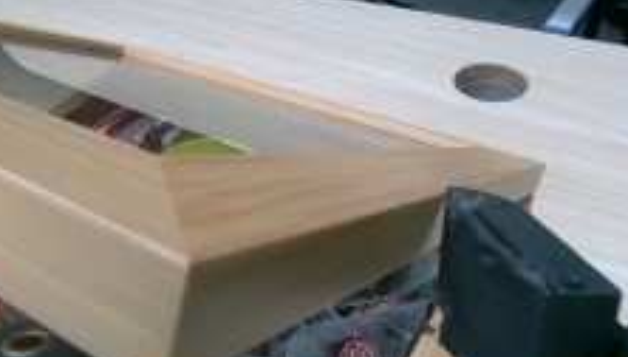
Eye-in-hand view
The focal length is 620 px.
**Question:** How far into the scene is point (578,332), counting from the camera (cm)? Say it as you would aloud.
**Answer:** Seven centimetres.

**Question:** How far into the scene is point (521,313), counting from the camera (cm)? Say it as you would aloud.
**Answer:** Seven centimetres.

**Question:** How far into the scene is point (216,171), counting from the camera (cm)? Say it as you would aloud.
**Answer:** Eight centimetres.

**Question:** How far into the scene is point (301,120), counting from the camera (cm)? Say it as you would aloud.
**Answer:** Twenty-eight centimetres.

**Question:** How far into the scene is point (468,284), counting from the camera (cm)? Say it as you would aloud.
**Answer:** Nine centimetres.

